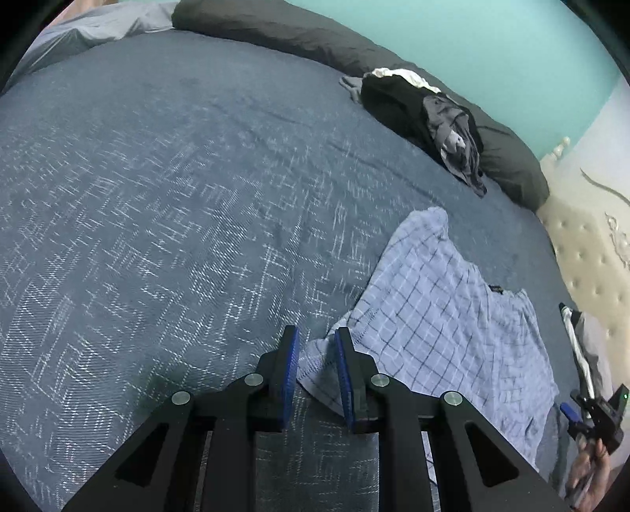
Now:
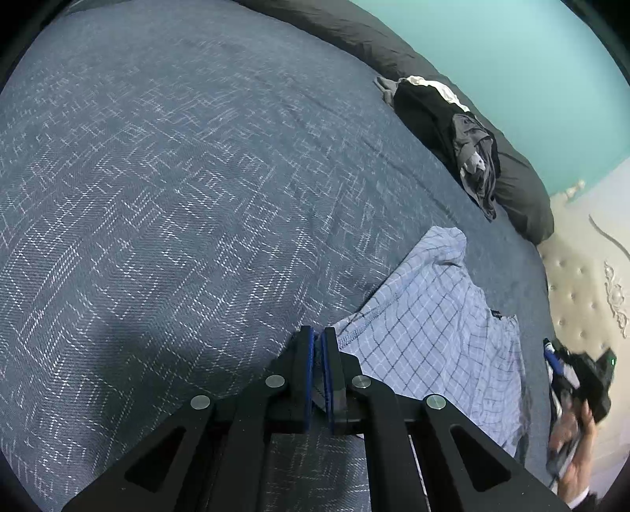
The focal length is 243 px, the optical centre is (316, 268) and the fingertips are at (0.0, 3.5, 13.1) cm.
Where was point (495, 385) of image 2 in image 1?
[511, 362]
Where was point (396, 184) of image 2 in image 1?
[369, 180]
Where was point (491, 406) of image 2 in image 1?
[510, 384]
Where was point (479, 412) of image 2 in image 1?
[496, 395]
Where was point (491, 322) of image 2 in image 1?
[491, 299]
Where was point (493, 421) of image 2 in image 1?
[515, 399]
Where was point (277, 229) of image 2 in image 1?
[244, 249]
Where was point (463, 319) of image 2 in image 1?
[466, 302]
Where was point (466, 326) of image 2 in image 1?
[471, 308]
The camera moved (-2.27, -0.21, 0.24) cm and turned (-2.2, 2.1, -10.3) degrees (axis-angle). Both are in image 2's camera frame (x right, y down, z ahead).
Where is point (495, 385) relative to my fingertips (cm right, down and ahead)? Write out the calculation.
In image 1: (511, 362)
Lens distortion: too large to triangulate
Depth ≈ 21.1 cm
Right of the camera ≈ 22.0 cm
Down from the camera ≈ 14.4 cm
Offset = (right, down, depth) − fingertips = (22.0, 14.4, 21.1) − (0.0, 3.5, 13.1) = (22.0, 10.9, 8.0) cm
Between the fingers? no
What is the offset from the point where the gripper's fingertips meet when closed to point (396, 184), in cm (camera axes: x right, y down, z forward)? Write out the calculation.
In image 1: (369, 180)
Lens distortion: too large to triangulate
Depth ≈ 25.1 cm
Right of the camera ≈ 9.0 cm
Down from the camera ≈ -9.5 cm
Offset = (right, down, depth) − fingertips = (9.0, -9.5, 25.1) − (0.0, 3.5, 13.1) = (9.0, -13.0, 12.0) cm
Between the fingers? no
